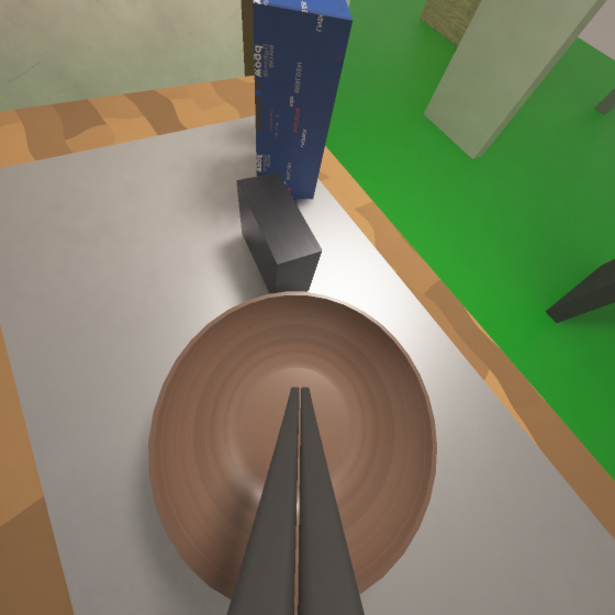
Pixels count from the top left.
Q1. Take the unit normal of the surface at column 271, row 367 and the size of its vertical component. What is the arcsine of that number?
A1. 87 deg

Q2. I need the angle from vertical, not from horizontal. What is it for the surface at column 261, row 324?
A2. 44 deg

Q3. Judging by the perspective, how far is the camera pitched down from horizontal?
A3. 64 deg

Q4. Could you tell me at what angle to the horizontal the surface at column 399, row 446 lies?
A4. 44 deg

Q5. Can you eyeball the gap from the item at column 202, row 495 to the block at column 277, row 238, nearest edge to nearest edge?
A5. 1.0 cm

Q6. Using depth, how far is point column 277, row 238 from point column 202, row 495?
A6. 16.6 cm

